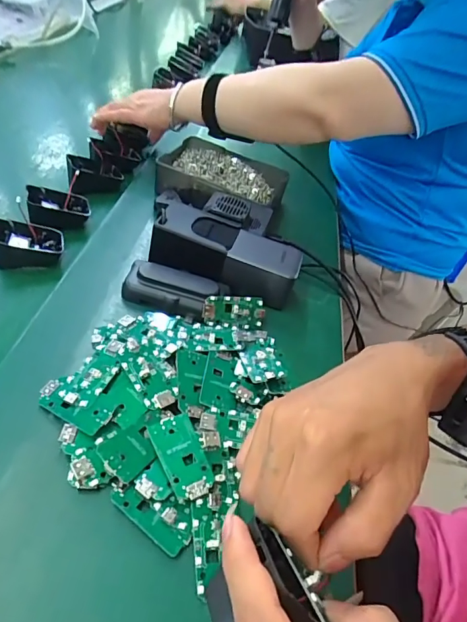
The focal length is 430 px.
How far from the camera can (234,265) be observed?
17.59 inches

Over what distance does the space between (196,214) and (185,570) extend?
1.093ft

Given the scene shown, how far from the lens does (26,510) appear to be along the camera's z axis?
28.4cm

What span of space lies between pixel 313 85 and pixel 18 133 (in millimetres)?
661

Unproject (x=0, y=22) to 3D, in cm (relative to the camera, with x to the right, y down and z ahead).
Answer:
(-59.7, -74.3, 110.6)

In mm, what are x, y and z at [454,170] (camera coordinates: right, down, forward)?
(329, -209, 639)

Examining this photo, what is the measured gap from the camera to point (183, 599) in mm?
261

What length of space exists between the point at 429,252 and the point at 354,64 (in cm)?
31.5

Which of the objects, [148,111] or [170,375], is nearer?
[170,375]

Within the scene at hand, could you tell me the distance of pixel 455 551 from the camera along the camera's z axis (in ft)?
1.249

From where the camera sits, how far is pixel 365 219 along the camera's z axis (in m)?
0.715

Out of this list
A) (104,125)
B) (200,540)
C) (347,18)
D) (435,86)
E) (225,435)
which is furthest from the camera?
(347,18)

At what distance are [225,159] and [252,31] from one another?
72.3 centimetres

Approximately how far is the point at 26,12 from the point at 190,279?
1.165 m

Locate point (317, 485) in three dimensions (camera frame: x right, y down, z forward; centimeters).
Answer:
(3.8, 7.9, 19.5)

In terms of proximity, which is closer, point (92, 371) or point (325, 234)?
point (92, 371)

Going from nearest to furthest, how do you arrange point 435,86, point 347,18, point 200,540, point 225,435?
point 200,540
point 225,435
point 435,86
point 347,18

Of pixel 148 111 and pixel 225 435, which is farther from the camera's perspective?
pixel 148 111

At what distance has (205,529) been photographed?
0.286m

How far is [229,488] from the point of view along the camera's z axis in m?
0.311

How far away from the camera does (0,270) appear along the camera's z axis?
0.448 metres

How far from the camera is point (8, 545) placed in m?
0.268

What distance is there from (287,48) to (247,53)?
12.78 inches
